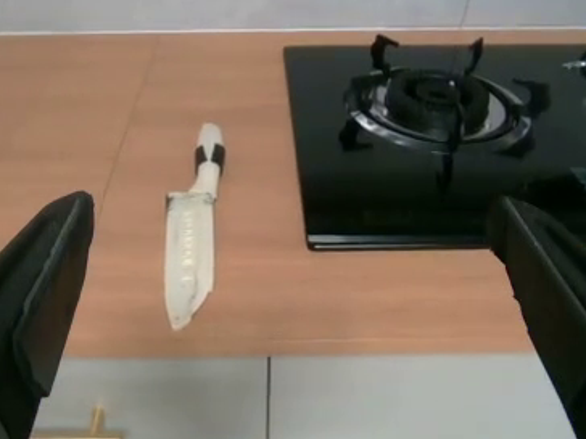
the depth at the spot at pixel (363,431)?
About 52.9 cm from the camera.

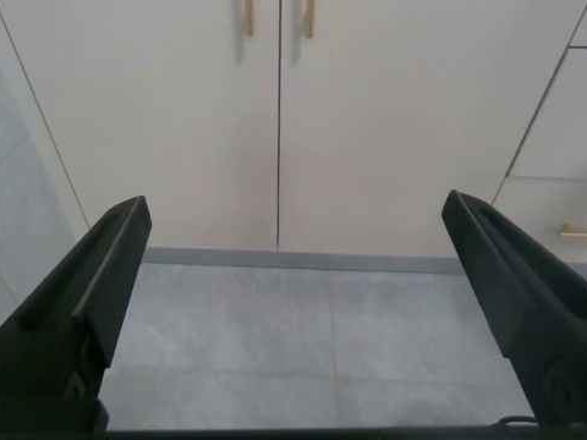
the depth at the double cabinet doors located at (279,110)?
About 65.3 cm from the camera.

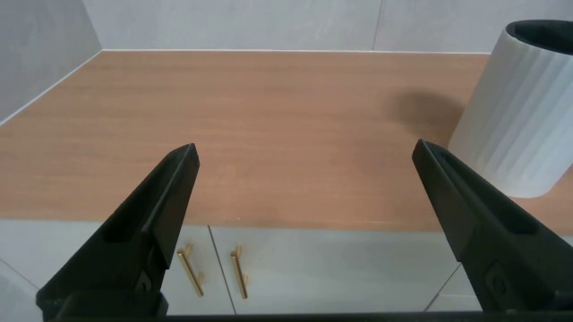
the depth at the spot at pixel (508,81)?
About 34.0 cm from the camera.

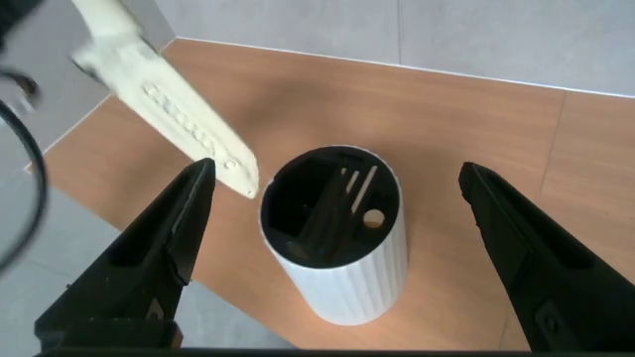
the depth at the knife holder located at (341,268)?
About 30.5 cm from the camera.

